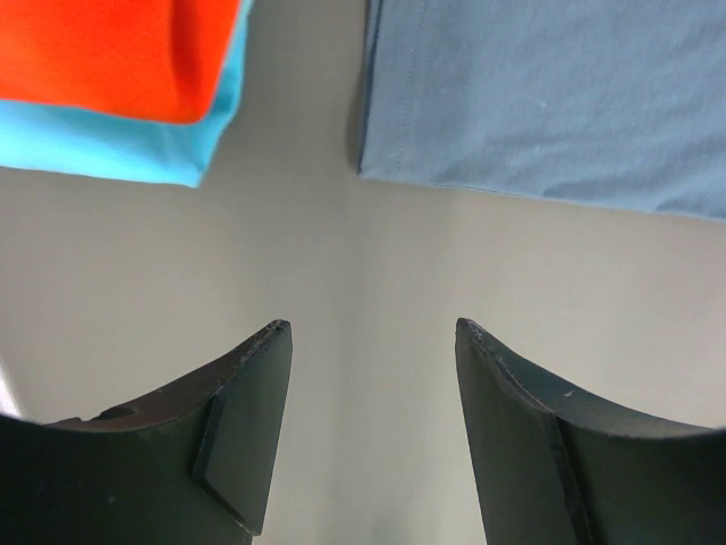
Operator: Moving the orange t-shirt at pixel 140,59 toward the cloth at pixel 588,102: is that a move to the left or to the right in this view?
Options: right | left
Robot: right
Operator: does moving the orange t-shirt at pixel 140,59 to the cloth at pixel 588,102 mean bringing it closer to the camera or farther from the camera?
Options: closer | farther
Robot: farther
